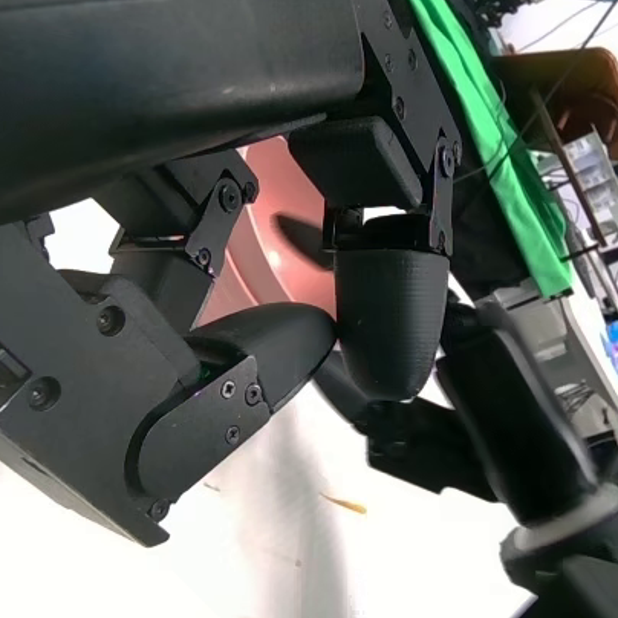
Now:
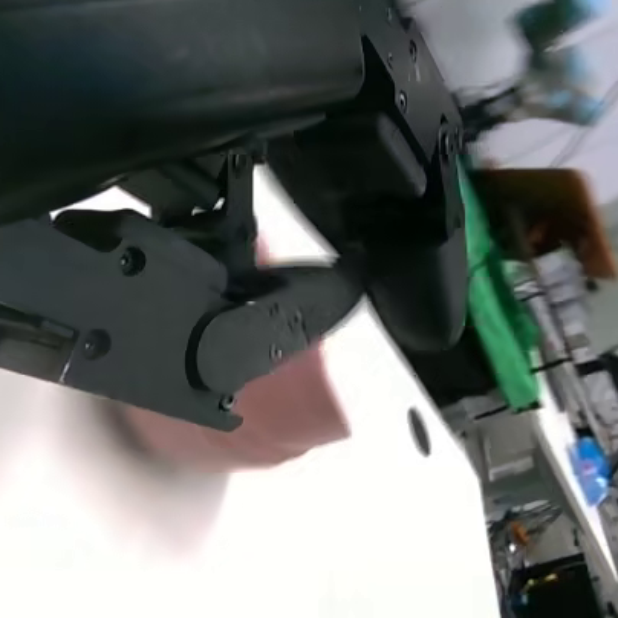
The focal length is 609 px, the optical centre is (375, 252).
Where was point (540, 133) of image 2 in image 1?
[561, 13]
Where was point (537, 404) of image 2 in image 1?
[570, 291]
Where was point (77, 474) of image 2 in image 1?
hidden
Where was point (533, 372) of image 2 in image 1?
[564, 260]
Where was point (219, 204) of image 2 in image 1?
moved
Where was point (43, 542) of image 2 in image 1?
hidden
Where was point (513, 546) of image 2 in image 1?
hidden
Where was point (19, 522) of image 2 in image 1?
hidden
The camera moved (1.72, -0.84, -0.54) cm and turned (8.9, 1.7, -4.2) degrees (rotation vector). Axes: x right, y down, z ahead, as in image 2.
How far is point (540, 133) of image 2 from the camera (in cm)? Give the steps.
Same point in image 1: (561, 13)
Lens distortion: small
Corrected for the turn = (561, 13) rotated by (-8.9, -1.7, 4.2) degrees = (546, 131)
Parallax in x = 546 - 540 = 6 px, too small to triangulate
Depth by eye: about 218.9 cm
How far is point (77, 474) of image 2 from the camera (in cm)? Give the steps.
Same point in image 1: hidden, so can't triangulate
Depth by eye: about 25.7 cm
